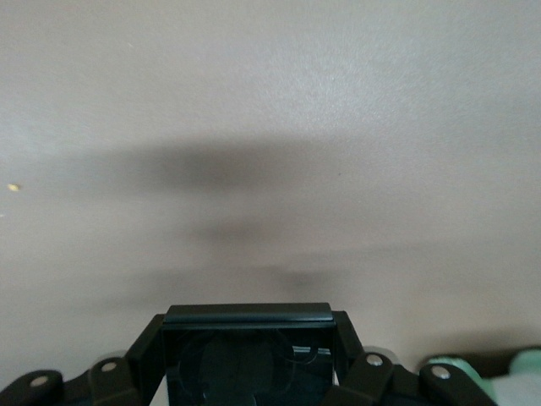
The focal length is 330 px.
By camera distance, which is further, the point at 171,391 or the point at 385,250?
the point at 385,250

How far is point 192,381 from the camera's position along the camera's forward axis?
0.448 feet

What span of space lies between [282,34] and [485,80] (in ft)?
0.373

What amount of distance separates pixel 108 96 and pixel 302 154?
0.116 metres

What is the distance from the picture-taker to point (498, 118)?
18.2 cm

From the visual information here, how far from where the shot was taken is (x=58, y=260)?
0.689ft

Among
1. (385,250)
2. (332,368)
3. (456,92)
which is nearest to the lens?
(332,368)

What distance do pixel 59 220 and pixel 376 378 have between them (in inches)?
7.89

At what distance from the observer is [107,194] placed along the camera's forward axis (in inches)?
7.84

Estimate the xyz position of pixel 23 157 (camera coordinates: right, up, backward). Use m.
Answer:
(-0.150, 0.028, -0.195)

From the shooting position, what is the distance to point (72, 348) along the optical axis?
22.4cm

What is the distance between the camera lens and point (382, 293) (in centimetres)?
20.8

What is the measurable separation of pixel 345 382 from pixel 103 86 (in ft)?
0.622

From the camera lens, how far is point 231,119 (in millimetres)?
187

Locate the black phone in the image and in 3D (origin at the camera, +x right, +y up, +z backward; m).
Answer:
(249,351), at (-0.009, -0.061, -0.135)

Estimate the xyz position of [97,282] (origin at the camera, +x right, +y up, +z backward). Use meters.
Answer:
(-0.114, -0.051, -0.213)

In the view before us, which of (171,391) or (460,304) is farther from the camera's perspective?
(460,304)

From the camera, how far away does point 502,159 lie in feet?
0.613
